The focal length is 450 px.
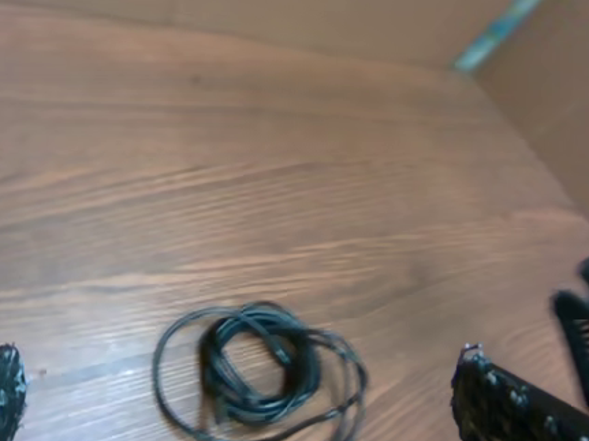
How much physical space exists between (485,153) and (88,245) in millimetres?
735

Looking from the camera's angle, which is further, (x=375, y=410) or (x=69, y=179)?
(x=375, y=410)

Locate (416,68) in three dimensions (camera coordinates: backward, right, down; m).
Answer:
(-0.928, 0.243, -0.308)

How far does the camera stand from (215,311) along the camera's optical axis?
405 millimetres

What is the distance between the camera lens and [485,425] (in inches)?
3.49

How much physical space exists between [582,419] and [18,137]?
46.2cm

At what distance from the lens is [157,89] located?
20.82 inches

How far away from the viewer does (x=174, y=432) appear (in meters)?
0.33

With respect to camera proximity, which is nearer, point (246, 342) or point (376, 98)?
point (246, 342)

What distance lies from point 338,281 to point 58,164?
1.038ft

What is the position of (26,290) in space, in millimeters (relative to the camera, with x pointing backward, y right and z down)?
(-330, -212, 56)

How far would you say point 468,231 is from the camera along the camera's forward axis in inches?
27.03

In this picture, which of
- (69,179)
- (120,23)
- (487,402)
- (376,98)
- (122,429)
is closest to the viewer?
(487,402)

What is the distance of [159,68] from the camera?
21.68 inches

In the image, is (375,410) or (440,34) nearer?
(375,410)

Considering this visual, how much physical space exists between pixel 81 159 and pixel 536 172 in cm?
84.5

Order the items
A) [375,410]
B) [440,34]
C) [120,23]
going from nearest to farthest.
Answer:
[375,410] < [120,23] < [440,34]

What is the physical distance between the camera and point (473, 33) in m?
0.94

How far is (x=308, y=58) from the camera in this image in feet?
2.45

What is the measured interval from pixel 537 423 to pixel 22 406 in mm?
99

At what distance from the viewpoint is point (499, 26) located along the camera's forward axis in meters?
0.96

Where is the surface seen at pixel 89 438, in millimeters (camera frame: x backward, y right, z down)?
(-300, -145, 156)

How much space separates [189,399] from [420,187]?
47.6 centimetres
